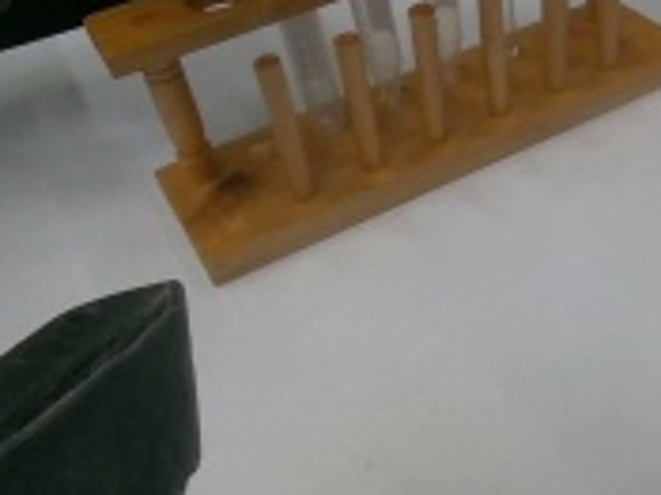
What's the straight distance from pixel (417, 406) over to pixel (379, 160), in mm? 113 millimeters
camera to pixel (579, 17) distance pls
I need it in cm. 38.9 centimeters
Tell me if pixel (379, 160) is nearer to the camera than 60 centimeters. Yes
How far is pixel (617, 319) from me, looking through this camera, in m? 0.270 meters
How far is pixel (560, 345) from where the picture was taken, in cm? 26.8 centimeters
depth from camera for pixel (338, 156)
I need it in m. 0.348 meters
